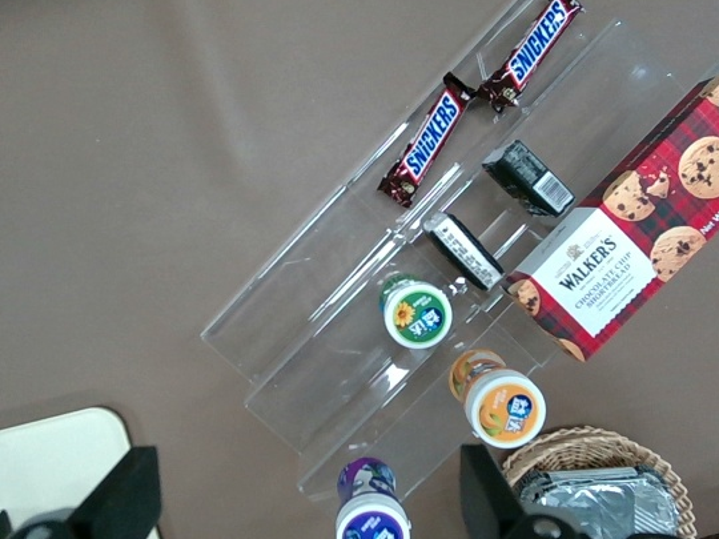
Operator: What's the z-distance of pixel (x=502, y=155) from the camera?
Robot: Somewhere near 45.6 cm.
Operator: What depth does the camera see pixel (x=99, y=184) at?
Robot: Depth: 55.5 cm.
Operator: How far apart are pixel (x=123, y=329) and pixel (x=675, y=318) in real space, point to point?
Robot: Estimated: 61.1 cm.
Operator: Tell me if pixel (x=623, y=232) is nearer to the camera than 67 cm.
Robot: yes
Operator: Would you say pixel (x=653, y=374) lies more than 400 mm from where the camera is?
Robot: yes
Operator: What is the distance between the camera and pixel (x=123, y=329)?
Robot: 57.2 cm from the camera.
